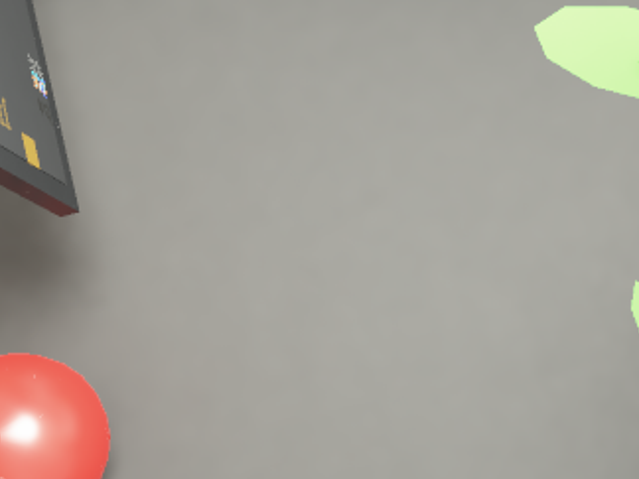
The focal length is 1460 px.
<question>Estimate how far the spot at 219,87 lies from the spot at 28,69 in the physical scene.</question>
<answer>0.177 m.</answer>
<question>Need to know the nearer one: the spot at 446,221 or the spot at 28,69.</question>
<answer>The spot at 28,69.</answer>
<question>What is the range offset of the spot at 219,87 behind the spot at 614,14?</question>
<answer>0.391 m.</answer>
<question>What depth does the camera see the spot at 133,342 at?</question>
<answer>0.744 m.</answer>
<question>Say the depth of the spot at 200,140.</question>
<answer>0.756 m.</answer>
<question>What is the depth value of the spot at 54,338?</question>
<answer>0.751 m.</answer>
